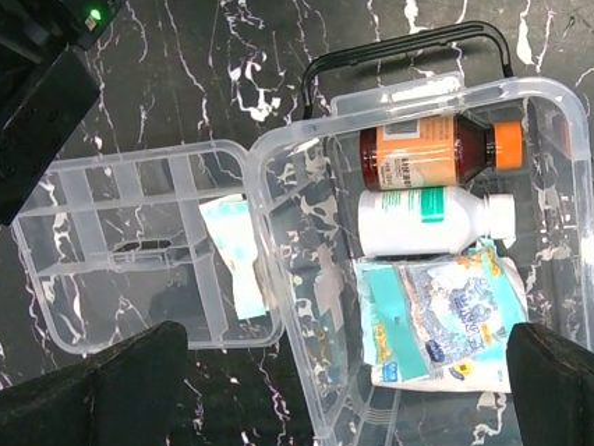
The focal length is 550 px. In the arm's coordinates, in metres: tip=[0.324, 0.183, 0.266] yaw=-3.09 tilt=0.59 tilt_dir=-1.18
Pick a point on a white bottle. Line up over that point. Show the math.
White bottle: at (425, 222)
Going straight down, the gripper lands at: (429, 190)
Offset right in the picture: about -0.001 m
Offset up in the picture: about -0.019 m
Picture right, in the arm's axes = (cos(yaw), sin(yaw)) = (cos(-3.09), sin(-3.09)) = (-0.999, -0.052)
Picture up, in the arm's axes = (-sin(yaw), cos(yaw)) = (0.052, -0.999)
Move = offset right * picture right + offset up * picture up = -0.001 * (-0.999, -0.052) + (-0.019) * (0.052, -0.999) = (0.000, 0.019) m
Target = tip + move = (0.324, 0.183) + (0.000, 0.019) = (0.324, 0.202) m
Length of the move = sqrt(0.000^2 + 0.019^2) = 0.019 m
Lined up before moving (within 0.02 m)? 0.019 < 0.02, so yes
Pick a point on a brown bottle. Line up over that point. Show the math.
Brown bottle: at (435, 149)
Going straight down, the gripper lands at: (429, 190)
Offset right in the picture: about 0.003 m
Offset up in the picture: about 0.026 m
Picture right, in the arm's axes = (cos(yaw), sin(yaw)) = (cos(-3.09), sin(-3.09)) = (-0.999, -0.052)
Picture up, in the arm's axes = (-sin(yaw), cos(yaw)) = (0.052, -0.999)
Move = offset right * picture right + offset up * picture up = 0.003 * (-0.999, -0.052) + 0.026 * (0.052, -0.999) = (-0.002, -0.026) m
Target = tip + move = (0.324, 0.183) + (-0.002, -0.026) = (0.322, 0.157) m
Length of the move = sqrt((-0.002)^2 + (-0.026)^2) = 0.026 m
Lined up before moving (within 0.02 m)? 0.026 >= 0.02, so no
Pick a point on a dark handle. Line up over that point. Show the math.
Dark handle: at (354, 55)
Going straight down, the gripper lands at: (429, 190)
Offset right in the picture: about -0.037 m
Offset up in the picture: about 0.078 m
Picture right, in the arm's axes = (cos(yaw), sin(yaw)) = (cos(-3.09), sin(-3.09)) = (-0.999, -0.052)
Picture up, in the arm's axes = (-sin(yaw), cos(yaw)) = (0.052, -0.999)
Move = offset right * picture right + offset up * picture up = -0.037 * (-0.999, -0.052) + 0.078 * (0.052, -0.999) = (0.041, -0.076) m
Target = tip + move = (0.324, 0.183) + (0.041, -0.076) = (0.365, 0.107) m
Length of the move = sqrt(0.041^2 + (-0.076)^2) = 0.086 m
Lined up before moving (within 0.02 m)? 0.086 >= 0.02, so no
